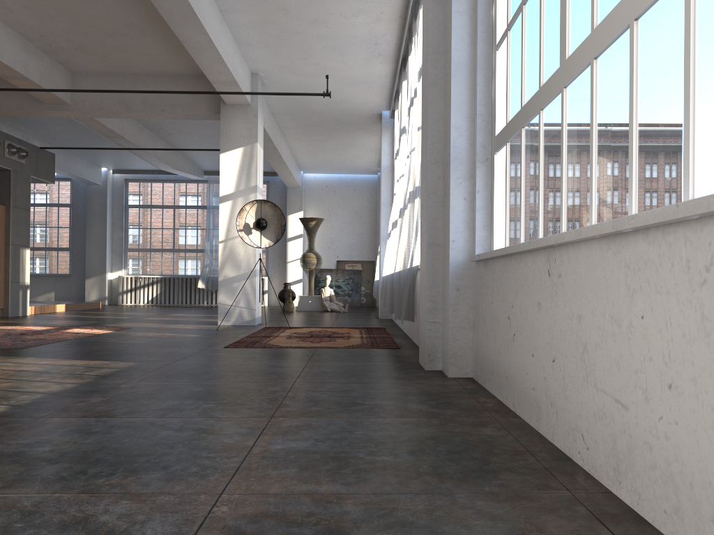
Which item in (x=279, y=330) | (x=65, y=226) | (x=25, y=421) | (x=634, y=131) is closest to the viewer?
(x=634, y=131)

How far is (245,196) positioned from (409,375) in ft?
20.0

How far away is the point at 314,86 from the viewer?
10.3 meters

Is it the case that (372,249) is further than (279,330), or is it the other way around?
(372,249)

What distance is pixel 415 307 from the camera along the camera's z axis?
6953mm

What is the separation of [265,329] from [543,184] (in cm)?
634

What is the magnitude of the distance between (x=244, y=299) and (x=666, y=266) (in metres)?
8.58

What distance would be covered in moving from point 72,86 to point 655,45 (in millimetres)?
9988

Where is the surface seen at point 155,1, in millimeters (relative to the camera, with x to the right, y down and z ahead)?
(-2277, -2793, 6156)

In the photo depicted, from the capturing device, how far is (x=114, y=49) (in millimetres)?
8757

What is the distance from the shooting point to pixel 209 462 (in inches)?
88.7

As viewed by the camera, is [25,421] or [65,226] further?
[65,226]

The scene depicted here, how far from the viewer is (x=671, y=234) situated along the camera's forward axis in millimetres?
1618

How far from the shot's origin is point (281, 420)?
2.96 metres

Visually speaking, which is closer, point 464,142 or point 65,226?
point 464,142

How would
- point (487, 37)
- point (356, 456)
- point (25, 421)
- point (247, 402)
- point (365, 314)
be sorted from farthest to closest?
point (365, 314), point (487, 37), point (247, 402), point (25, 421), point (356, 456)

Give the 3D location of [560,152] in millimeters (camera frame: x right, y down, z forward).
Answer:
(816, -589, 2837)

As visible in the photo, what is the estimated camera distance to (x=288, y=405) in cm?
332

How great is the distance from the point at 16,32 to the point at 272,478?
28.1 feet

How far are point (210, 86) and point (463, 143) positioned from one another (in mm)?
6722

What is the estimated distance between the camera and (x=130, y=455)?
2342mm

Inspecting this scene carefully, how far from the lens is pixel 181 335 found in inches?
304

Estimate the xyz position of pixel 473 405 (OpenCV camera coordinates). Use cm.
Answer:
(49, 68, 339)
